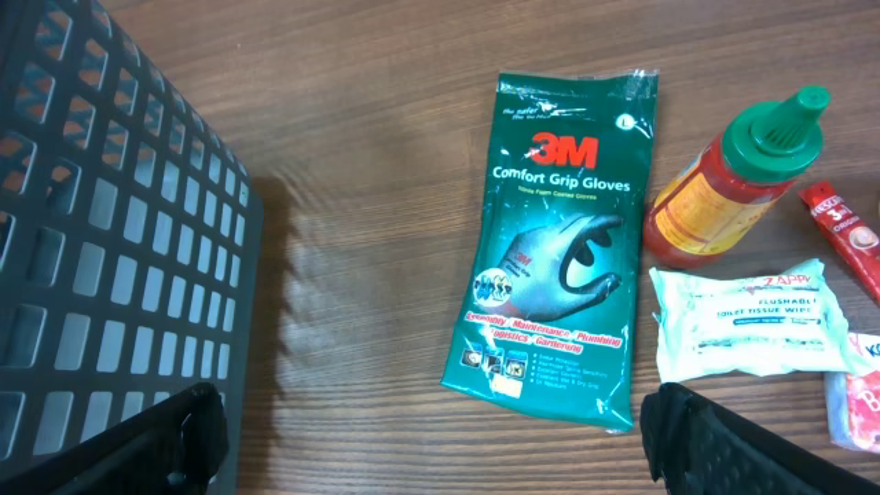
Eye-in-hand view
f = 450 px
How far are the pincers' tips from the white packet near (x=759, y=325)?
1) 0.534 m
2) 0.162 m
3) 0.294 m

3

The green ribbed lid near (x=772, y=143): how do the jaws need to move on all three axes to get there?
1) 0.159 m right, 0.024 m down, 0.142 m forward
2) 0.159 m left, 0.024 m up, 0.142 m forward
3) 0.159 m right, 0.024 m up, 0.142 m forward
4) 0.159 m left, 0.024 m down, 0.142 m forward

3

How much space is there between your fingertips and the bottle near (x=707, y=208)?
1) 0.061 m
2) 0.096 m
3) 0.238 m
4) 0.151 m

3

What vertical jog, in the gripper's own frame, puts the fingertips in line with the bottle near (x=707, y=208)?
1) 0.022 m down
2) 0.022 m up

1

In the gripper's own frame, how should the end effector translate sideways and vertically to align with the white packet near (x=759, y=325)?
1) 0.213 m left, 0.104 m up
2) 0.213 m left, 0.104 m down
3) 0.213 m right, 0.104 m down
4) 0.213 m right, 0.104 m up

3

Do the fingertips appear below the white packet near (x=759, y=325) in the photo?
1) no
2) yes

2

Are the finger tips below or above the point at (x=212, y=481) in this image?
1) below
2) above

2

